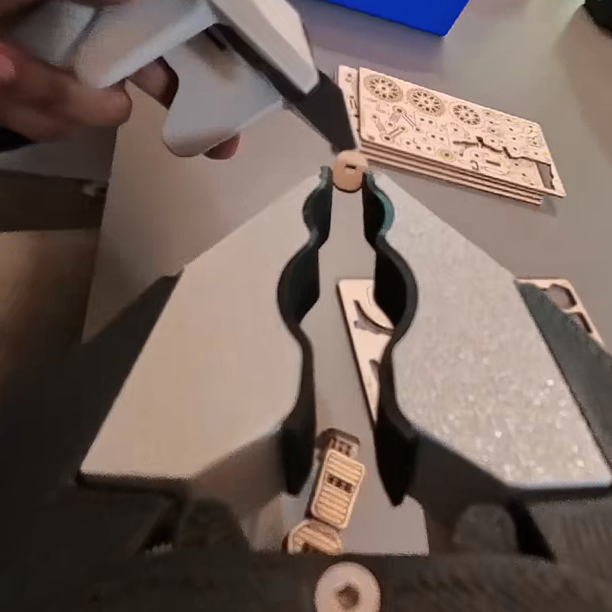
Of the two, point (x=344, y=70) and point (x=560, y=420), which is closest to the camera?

point (x=560, y=420)

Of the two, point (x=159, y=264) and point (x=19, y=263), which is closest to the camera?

point (x=159, y=264)

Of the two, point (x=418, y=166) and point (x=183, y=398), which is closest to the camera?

point (x=183, y=398)

